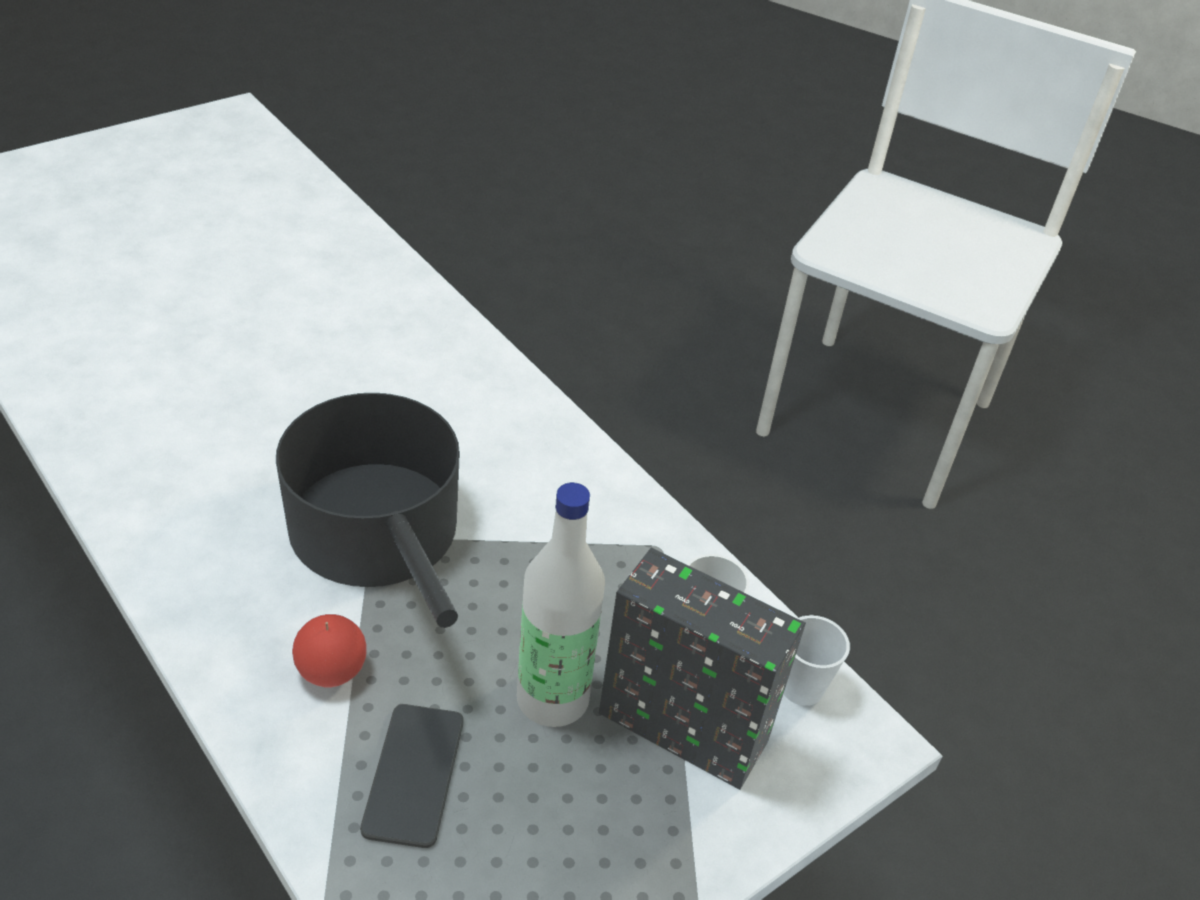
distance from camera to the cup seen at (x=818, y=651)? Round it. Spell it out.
one hundred thirty-one centimetres
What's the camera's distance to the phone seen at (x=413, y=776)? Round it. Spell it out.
one hundred nineteen centimetres
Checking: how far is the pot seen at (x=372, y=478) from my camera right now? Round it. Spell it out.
one hundred forty-nine centimetres
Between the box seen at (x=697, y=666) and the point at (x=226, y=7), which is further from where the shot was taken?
the point at (x=226, y=7)
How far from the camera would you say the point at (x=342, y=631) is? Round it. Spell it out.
one hundred twenty-four centimetres
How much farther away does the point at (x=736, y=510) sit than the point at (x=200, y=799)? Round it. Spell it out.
fifty-six centimetres
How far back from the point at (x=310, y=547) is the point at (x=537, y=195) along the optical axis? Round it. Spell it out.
one hundred ninety-three centimetres
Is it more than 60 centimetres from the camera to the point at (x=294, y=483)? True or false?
true
